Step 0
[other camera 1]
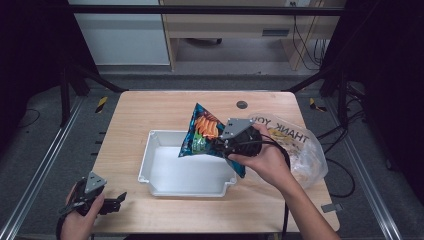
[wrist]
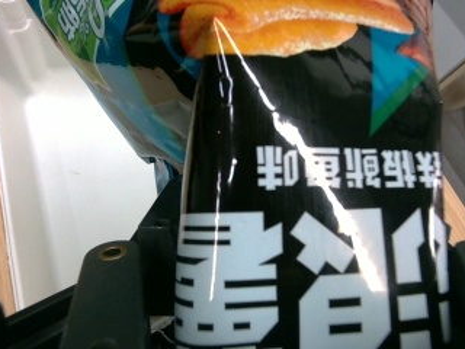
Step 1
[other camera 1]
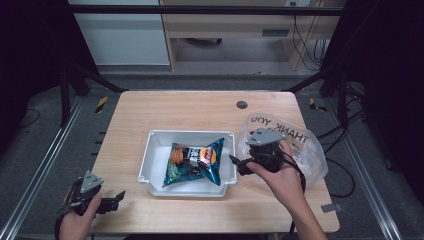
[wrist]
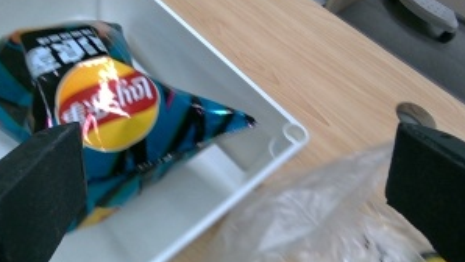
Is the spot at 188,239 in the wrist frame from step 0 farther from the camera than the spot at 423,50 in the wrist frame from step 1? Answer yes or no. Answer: no
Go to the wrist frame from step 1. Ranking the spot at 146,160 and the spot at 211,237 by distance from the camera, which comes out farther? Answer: the spot at 211,237
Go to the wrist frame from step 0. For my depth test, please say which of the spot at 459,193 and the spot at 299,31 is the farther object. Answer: the spot at 459,193
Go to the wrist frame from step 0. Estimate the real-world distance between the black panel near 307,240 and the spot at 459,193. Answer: 164.1cm
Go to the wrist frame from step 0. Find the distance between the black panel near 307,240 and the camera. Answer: 5.9cm
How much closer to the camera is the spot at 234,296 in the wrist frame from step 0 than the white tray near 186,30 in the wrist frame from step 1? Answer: 22.6cm
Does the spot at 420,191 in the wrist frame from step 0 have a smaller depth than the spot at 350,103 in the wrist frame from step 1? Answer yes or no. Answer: yes
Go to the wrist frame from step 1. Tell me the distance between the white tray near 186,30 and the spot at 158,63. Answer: 6.4cm
